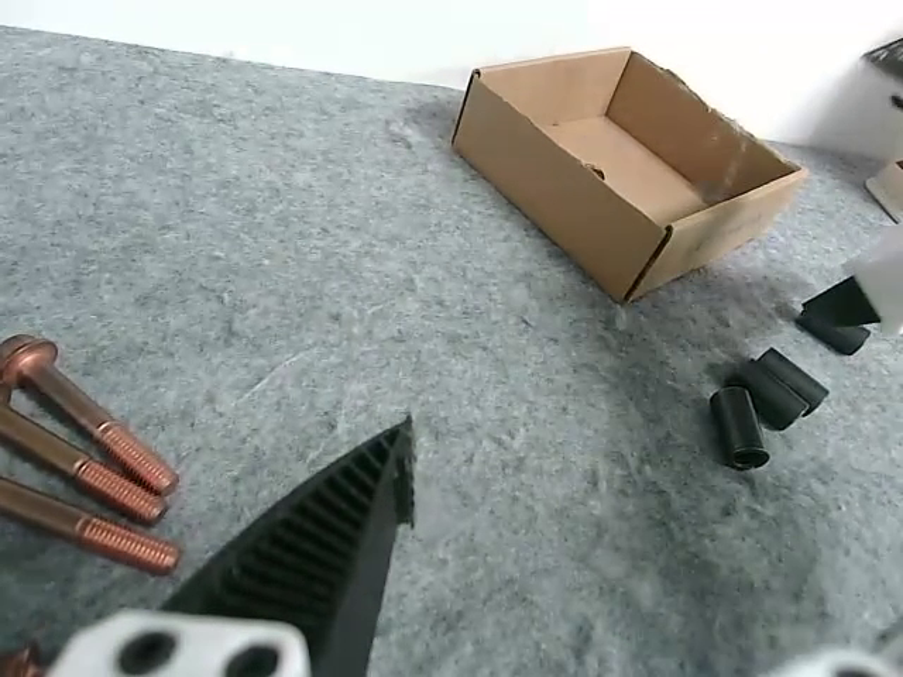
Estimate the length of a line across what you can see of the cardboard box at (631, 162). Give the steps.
Actual size ~ 17.0 cm
Opposite edges: (523, 61), (727, 252)
Size in the image = sqrt((727 - 523)**2 + (252 - 61)**2) = 279 px
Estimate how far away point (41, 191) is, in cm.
28.8
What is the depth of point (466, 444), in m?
0.255
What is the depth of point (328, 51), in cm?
41.9
